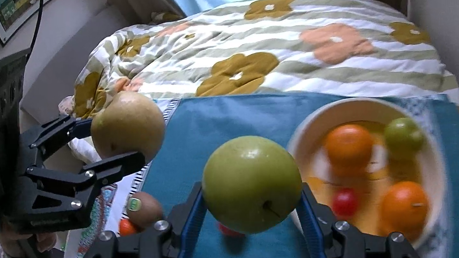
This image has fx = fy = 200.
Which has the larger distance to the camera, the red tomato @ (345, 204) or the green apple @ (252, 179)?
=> the red tomato
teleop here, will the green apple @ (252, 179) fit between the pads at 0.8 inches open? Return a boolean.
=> false
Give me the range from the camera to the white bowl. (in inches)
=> around 9.2 inches
